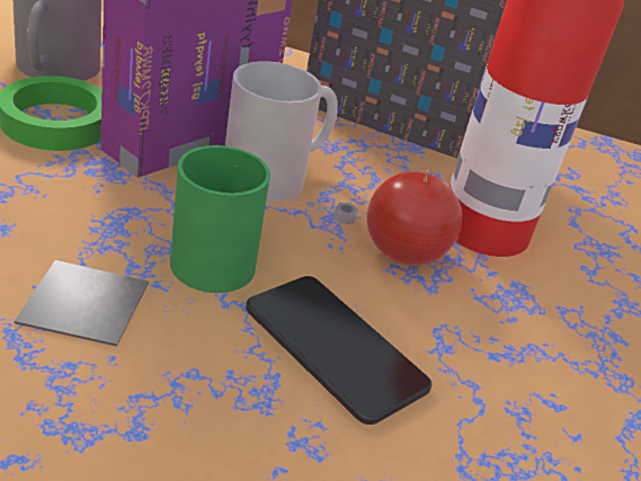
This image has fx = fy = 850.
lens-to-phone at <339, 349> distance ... 62.0 cm
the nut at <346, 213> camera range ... 76.4 cm
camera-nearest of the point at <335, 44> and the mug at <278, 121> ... the mug at <278, 121>
